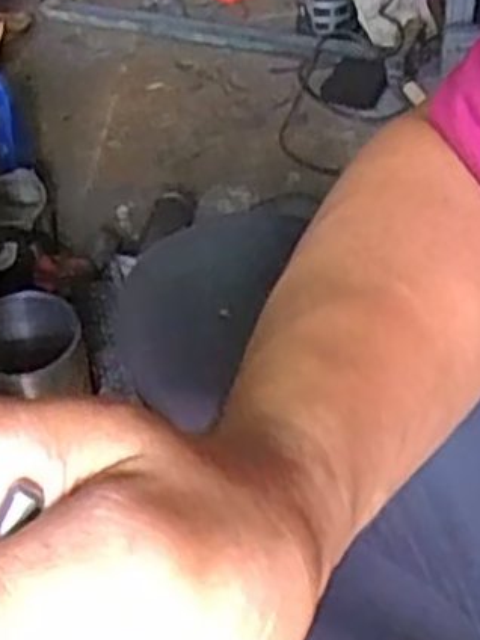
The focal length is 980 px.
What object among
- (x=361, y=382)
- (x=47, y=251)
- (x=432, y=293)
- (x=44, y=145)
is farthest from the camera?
(x=44, y=145)

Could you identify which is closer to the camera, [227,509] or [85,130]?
[227,509]

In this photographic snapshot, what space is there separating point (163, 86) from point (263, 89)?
142 mm

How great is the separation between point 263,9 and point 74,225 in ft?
1.877

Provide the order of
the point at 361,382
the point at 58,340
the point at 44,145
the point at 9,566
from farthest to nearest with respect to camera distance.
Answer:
the point at 44,145 → the point at 58,340 → the point at 361,382 → the point at 9,566

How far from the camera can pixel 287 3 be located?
150.2 centimetres

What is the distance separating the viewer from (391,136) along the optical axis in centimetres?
38.7

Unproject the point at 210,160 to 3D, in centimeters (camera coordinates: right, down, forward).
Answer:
(-3.8, -20.3, 124.3)

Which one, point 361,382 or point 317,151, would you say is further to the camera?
point 317,151

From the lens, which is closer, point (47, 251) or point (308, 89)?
point (47, 251)

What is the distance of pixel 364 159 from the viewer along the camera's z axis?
380 mm

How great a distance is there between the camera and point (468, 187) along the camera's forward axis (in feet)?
1.168

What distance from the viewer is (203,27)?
1.436 metres

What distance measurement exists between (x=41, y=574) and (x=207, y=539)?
0.030 metres

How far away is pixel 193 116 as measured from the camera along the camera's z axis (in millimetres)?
1321

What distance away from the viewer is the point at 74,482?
0.183 meters

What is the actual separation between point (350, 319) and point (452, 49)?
3.508 feet

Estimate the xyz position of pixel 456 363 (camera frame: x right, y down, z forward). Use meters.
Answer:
(0.070, 0.014, 0.322)

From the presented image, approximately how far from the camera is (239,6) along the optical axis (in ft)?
4.870

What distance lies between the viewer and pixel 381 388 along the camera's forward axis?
276 millimetres

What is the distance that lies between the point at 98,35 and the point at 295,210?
1.779ft

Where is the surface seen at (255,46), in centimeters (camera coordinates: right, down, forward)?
(2.3, -39.8, 139.6)

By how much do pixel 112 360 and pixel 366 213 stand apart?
65.4 cm
